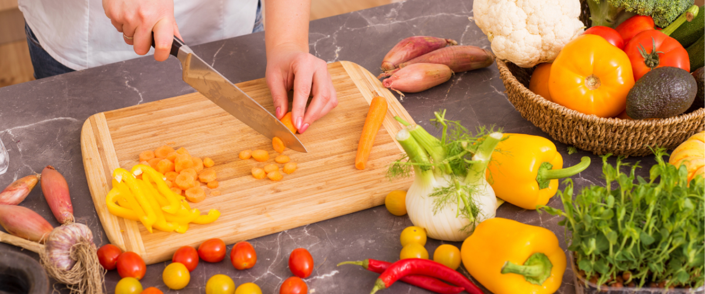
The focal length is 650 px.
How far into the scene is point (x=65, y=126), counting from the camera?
97.7 cm
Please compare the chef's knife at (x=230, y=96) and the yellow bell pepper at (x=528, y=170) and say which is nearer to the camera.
The yellow bell pepper
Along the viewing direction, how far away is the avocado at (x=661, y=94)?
75.7 cm
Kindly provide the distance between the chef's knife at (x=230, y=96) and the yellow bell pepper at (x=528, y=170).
40.1 cm
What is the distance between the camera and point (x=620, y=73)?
79.8 cm
